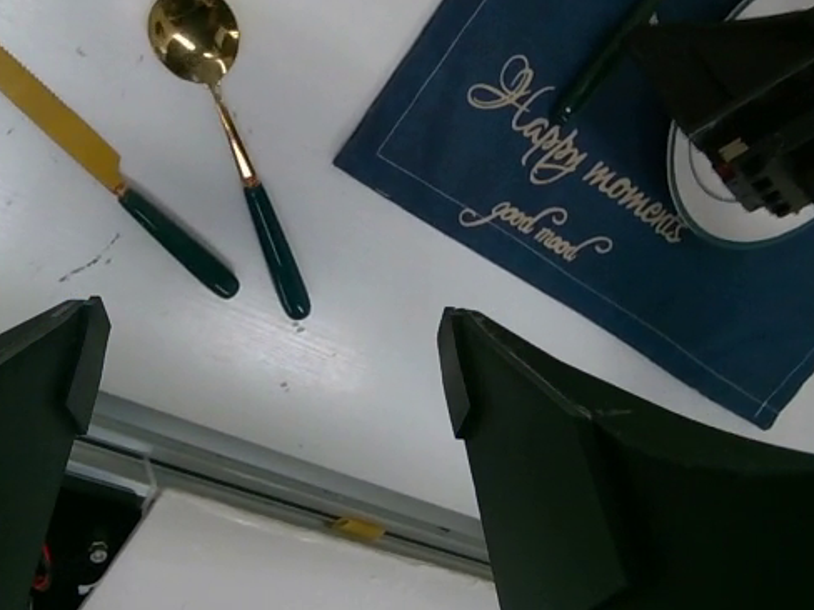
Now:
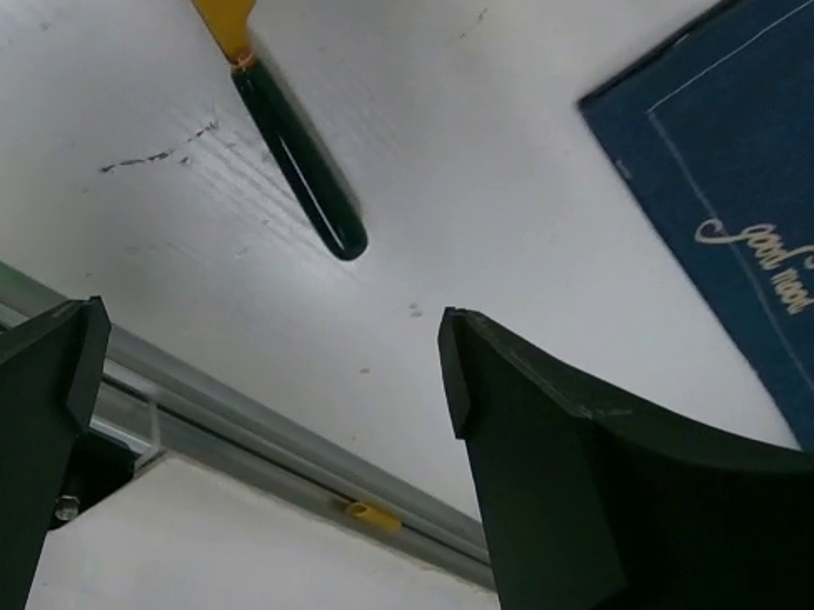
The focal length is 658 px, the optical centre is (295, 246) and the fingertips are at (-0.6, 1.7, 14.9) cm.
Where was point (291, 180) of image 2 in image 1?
[173, 254]
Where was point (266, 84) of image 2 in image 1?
[137, 200]
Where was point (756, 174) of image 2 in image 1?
[474, 172]
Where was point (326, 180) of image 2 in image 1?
[195, 249]
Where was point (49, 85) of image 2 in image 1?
[18, 235]
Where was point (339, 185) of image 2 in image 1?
[207, 251]
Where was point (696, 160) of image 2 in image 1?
[427, 175]
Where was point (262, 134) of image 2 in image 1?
[147, 231]
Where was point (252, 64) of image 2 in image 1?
[127, 191]
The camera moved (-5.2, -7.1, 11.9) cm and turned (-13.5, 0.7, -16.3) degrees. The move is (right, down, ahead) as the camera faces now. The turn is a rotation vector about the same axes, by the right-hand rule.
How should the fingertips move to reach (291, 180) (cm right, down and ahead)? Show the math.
Match in image 1: (173, 254)
Lens distortion: small
Corrected for the turn = (173, 254) rotated by (13.5, -0.7, 16.3) degrees = (186, 61)
Shift in y = 61 - 180 = -119 px
Pixels from centre = 61 - 246 = -185 px
Depth = (focal length · move down - pixels from centre · move ahead) / shift = (658 · (-7.1) - (-185) · 11.9) / (-119) = (-4671.8 - (-2201.5)) / (-119) = -2470.3 / (-119) = 20.8 cm
Right of the camera = (x - centre x) · depth / focal length = (291 - 295) · 20.8 / 658 = -0.1 cm
Down from the camera = (y - centre y) · depth / focal length = (180 - 246) · 20.8 / 658 = -2.1 cm
Offset = (right, down, depth) - fingertips = (-0.1, -2.1, 20.8) - (-0.6, 1.7, 14.9) = (0.5, -3.8, 5.9) cm
Would the fingertips close on that exact spot? no
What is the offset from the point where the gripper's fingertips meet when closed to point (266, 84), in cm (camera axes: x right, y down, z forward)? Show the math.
Match in image 1: (137, 200)
Lens distortion: small
Corrected for the turn = (137, 200) rotated by (13.5, -0.7, 16.3) degrees = (163, -7)
Shift in x = 163 - 266 = -103 px
Pixels from centre = 163 - 295 = -132 px
Depth = (focal length · move right - pixels from centre · move ahead) / shift = (658 · (-5.2) - (-132) · 11.9) / (-103) = (-3421.6 - (-1570.8)) / (-103) = -1850.8 / (-103) = 18.0 cm
Right of the camera = (x - centre x) · depth / focal length = (266 - 295) · 18.0 / 658 = -0.8 cm
Down from the camera = (y - centre y) · depth / focal length = (84 - 246) · 18.0 / 658 = -4.4 cm
Offset = (right, down, depth) - fingertips = (-0.8, -4.4, 18.0) - (-0.6, 1.7, 14.9) = (-0.2, -6.1, 3.1) cm
Would the fingertips close on that exact spot? no
